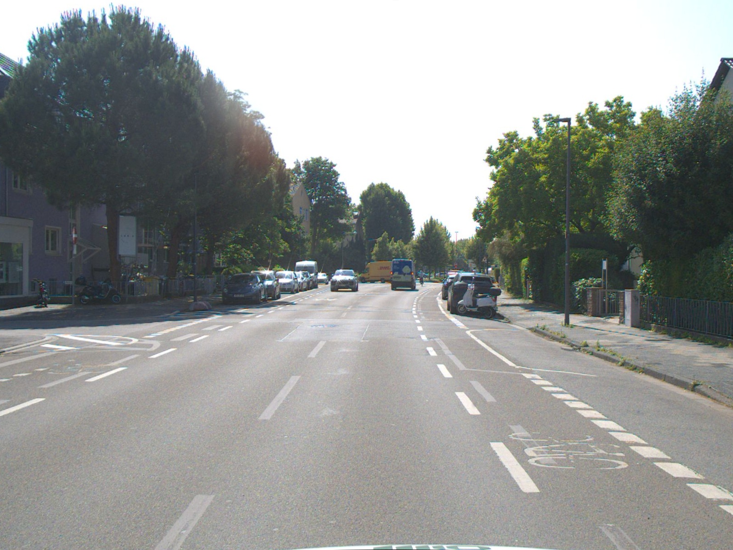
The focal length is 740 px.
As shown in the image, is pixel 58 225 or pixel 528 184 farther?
pixel 58 225

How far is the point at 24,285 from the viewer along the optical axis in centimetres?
3296

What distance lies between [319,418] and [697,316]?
43.2 ft

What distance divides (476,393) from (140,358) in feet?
20.7

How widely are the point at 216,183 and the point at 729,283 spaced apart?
2638cm

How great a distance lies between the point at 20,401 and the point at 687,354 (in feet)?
37.3

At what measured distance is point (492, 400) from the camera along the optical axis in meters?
8.79

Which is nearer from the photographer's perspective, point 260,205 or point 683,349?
point 683,349

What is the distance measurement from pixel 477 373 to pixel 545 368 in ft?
5.03

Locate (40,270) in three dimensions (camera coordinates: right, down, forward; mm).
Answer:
(-16159, -220, 37242)

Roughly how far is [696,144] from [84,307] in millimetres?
22998

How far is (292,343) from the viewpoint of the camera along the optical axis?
15510mm

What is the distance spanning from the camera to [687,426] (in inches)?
300

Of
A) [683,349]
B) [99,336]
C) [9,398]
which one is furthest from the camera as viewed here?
[99,336]

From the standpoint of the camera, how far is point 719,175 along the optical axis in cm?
1821

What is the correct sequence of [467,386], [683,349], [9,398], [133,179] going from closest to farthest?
1. [9,398]
2. [467,386]
3. [683,349]
4. [133,179]

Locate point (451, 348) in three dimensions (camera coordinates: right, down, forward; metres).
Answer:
(1.72, 1.42, 14.91)

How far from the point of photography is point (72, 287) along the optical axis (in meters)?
40.5

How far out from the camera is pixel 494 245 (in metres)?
47.5

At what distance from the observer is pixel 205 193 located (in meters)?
37.6

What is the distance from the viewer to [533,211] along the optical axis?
3389 centimetres

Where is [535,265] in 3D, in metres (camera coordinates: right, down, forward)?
(8.63, -0.49, 37.44)
